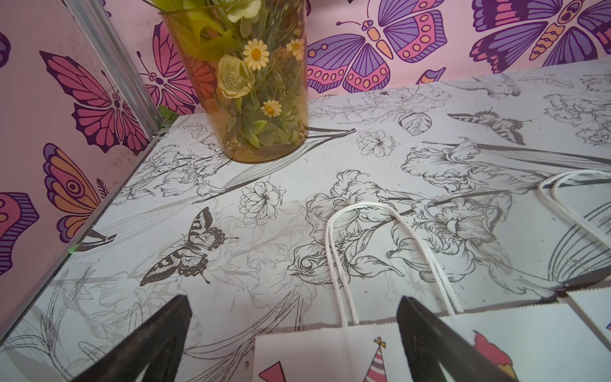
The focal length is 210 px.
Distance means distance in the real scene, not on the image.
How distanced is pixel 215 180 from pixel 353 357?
0.233 m

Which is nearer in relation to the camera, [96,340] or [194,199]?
[96,340]

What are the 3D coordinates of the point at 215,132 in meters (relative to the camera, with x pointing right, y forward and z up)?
(-0.111, 0.297, 0.070)

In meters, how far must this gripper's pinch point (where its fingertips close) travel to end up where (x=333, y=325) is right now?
0.075

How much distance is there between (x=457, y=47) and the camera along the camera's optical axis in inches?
15.57

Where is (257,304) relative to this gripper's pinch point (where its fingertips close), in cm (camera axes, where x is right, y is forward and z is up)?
(-3.0, 7.3, -3.5)

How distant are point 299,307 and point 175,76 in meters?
0.464

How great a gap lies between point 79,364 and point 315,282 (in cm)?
17.9

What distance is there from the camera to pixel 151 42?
395mm

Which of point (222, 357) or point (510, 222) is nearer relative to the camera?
point (222, 357)

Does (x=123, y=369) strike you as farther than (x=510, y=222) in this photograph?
No

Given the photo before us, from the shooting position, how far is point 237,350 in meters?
0.149

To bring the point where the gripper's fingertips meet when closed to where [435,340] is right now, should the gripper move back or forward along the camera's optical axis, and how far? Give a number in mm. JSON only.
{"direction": "back", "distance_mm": 24}

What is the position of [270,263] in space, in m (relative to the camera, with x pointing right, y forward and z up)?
(-0.022, 0.191, -0.063)

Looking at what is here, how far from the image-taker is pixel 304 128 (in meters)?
0.307

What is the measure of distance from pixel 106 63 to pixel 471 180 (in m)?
0.588

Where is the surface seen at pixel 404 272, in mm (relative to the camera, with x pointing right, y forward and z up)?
(87, 171, -64)

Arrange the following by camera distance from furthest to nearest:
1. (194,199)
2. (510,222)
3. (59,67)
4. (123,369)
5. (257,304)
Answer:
(59,67) → (194,199) → (510,222) → (257,304) → (123,369)

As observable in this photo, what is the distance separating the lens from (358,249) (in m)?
0.190

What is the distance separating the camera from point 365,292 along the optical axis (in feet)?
0.539

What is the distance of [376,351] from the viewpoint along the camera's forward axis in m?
0.136

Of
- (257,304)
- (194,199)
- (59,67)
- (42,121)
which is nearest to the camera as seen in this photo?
(257,304)

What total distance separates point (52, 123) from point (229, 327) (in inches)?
14.77

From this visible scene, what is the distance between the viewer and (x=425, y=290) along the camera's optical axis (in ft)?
0.524

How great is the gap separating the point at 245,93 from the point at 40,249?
0.324 meters

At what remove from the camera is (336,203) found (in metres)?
0.229

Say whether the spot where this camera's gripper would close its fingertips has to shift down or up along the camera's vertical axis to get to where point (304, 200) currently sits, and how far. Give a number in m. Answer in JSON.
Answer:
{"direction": "up", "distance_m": 0.037}
